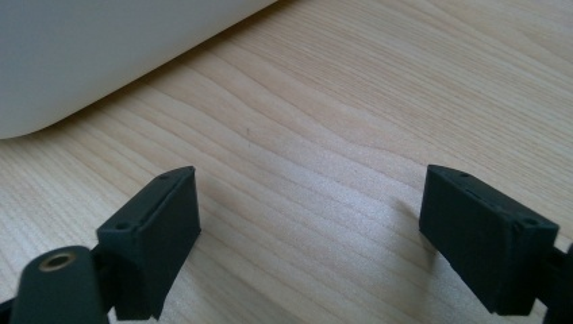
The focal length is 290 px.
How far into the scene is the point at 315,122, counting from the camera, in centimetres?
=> roughly 12.5 cm
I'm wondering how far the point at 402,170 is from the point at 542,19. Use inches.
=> roughly 5.2 in
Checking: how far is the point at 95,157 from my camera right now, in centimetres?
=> roughly 11.6 cm
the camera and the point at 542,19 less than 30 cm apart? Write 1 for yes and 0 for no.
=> 1
